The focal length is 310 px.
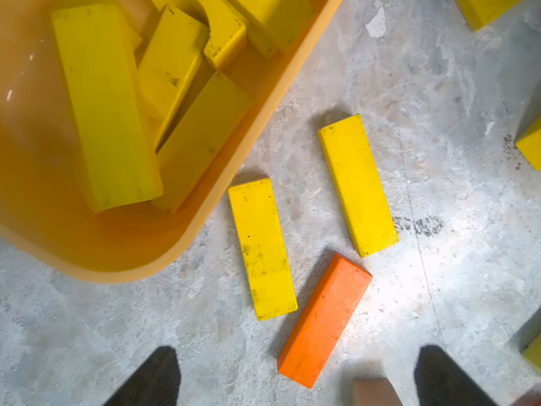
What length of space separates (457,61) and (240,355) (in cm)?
25.9

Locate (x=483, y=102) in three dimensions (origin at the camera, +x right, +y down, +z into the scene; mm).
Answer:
(160, -71, 217)

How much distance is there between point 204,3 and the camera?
0.592ft

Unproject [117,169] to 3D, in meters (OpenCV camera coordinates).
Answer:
(-0.075, -0.016, 0.162)

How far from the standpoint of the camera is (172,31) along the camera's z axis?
0.192 meters

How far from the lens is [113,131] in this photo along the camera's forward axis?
0.521 feet

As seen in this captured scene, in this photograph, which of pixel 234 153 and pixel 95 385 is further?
pixel 95 385

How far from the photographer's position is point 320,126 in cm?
21.9

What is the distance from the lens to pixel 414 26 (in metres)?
0.210

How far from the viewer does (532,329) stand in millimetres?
242

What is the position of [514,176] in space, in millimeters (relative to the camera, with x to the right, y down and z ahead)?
(190, -19, 224)

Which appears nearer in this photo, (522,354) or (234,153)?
(234,153)

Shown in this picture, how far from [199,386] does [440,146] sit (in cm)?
24.4

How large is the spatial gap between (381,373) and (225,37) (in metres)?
0.252

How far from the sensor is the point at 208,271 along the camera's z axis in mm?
232

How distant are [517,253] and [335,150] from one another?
169 millimetres

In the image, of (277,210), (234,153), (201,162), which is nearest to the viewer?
(234,153)

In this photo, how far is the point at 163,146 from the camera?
0.670 ft

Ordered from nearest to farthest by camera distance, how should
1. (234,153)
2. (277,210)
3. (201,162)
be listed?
(234,153), (201,162), (277,210)

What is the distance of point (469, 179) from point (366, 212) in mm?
88

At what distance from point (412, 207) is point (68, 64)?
0.226 m

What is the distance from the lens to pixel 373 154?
0.222m

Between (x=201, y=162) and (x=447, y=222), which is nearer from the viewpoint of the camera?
(x=201, y=162)
